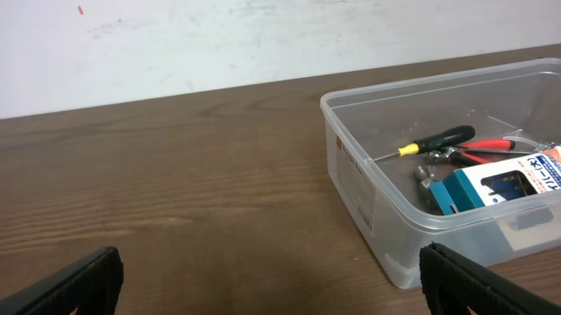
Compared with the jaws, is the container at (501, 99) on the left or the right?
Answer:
My answer: right.
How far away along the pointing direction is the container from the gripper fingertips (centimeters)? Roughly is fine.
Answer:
Estimated 30 centimeters.
